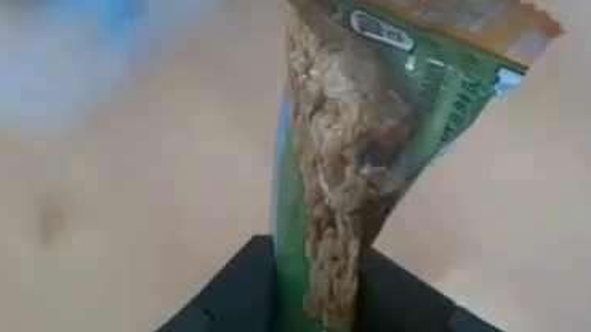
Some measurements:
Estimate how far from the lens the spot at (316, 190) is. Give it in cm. 8.4 cm
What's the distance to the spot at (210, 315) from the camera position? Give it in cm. 6.9 cm
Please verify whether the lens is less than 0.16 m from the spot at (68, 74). No
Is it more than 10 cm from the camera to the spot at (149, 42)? Yes
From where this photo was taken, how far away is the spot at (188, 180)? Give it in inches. 8.5 in
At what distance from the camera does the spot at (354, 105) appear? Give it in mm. 83 mm
